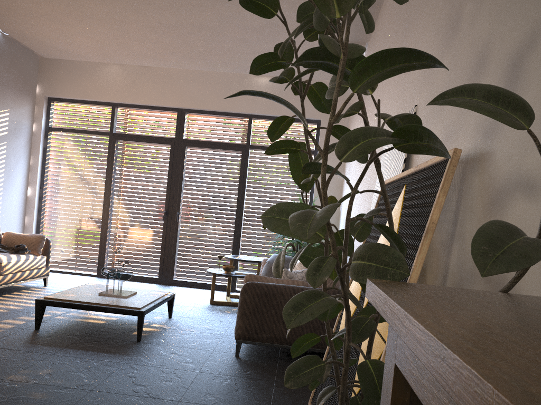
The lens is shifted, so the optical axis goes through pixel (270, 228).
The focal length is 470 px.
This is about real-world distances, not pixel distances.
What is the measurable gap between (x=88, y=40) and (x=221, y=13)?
2.32 m

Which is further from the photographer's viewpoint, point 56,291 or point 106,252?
point 106,252

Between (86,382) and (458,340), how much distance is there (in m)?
3.30

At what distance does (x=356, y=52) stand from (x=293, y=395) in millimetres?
2841

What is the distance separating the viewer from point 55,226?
790 centimetres

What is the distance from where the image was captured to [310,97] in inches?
79.6

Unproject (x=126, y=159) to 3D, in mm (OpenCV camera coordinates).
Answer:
(-2411, -1148, 7806)

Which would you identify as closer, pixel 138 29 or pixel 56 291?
pixel 138 29

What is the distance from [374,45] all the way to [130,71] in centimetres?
426

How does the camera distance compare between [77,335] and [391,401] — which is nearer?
[391,401]

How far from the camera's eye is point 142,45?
6.30 m

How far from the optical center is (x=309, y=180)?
1.59 meters

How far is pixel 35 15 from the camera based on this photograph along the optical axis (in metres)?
5.63

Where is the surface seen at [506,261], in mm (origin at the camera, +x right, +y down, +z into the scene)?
(359, 50, 711)

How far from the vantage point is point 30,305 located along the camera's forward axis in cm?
538

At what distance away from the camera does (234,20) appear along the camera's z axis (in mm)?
5201

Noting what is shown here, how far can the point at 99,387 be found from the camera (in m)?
3.20

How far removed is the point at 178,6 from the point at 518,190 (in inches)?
181

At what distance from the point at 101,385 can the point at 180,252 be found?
4.60 m

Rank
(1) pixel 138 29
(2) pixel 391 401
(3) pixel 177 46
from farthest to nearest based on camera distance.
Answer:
(3) pixel 177 46 > (1) pixel 138 29 > (2) pixel 391 401

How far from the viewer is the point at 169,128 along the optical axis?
25.4 ft

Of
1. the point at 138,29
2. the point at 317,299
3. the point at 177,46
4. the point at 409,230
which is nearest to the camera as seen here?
the point at 317,299

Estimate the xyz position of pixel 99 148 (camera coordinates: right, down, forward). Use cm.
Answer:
(-286, -133, 783)
